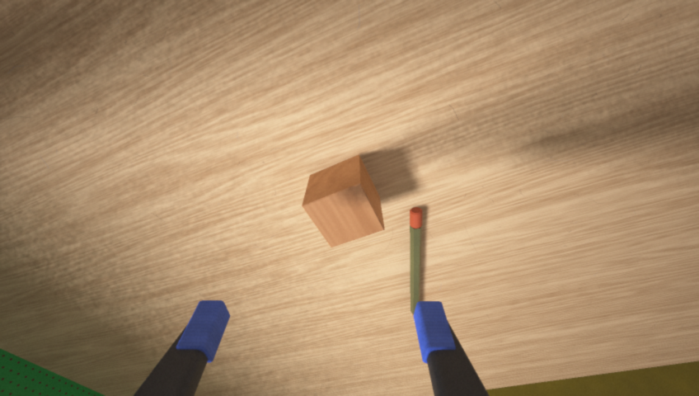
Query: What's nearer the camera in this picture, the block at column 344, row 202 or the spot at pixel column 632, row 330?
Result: the block at column 344, row 202
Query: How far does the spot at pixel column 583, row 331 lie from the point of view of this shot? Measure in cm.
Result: around 28.3 cm
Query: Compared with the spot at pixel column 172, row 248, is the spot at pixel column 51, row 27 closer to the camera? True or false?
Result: true
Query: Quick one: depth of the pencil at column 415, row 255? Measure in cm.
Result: around 20.8 cm
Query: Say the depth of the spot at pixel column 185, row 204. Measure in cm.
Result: around 19.2 cm
